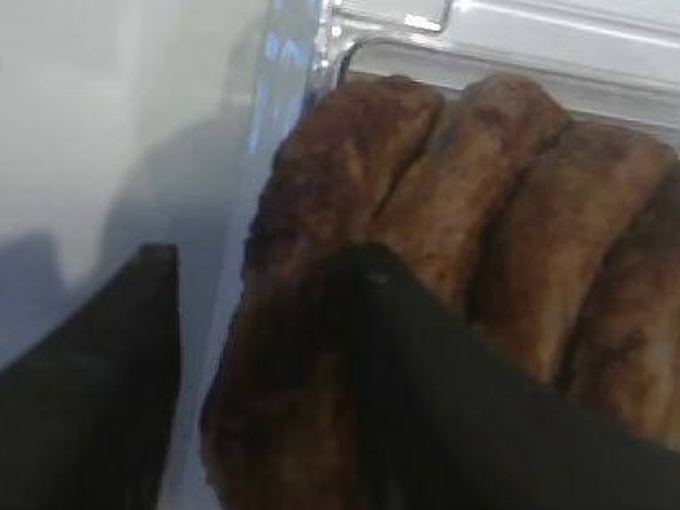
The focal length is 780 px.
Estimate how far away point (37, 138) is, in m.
0.18
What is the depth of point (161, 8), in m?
0.18
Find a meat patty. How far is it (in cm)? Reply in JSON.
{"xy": [581, 191], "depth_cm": 13.7}
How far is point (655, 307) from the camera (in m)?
0.13
